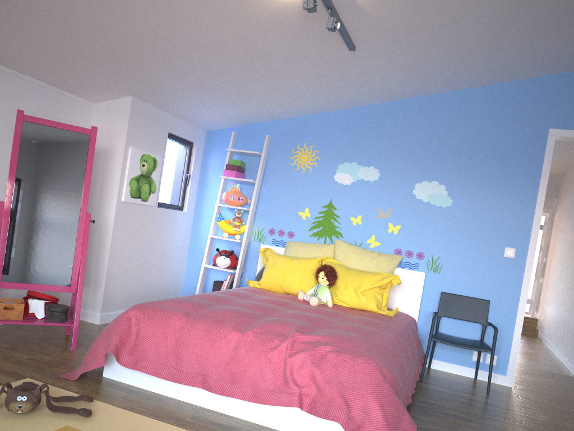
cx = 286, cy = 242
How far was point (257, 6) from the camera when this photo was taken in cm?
269

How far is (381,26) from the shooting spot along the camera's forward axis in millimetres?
3015

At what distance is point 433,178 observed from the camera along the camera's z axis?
4.33 meters

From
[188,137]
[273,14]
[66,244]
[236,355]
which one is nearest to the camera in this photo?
[236,355]

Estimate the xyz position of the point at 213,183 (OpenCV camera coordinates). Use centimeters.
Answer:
(-75, -60, 504)

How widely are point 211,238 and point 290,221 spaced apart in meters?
0.78

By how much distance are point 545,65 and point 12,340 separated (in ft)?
14.2

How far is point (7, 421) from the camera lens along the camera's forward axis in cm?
213

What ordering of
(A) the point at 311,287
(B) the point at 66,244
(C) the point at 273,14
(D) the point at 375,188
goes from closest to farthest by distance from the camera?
1. (C) the point at 273,14
2. (B) the point at 66,244
3. (A) the point at 311,287
4. (D) the point at 375,188

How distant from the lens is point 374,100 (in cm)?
442

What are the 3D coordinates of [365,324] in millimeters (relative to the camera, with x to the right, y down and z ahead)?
(517, 533, 3260)

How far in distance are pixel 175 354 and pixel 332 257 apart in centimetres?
181

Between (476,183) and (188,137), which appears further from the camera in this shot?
(188,137)

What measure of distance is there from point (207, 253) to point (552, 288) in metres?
6.73

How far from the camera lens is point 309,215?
4691 mm

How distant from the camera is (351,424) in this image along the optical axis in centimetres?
220

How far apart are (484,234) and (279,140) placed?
206 cm

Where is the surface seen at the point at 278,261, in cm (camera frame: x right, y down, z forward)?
(-7, 16, 411)

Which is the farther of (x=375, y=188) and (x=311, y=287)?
(x=375, y=188)

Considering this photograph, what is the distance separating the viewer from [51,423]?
7.12 ft

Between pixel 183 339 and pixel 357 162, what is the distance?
2.56 m

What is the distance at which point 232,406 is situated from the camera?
8.46 ft

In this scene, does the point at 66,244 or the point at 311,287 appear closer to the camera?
the point at 66,244
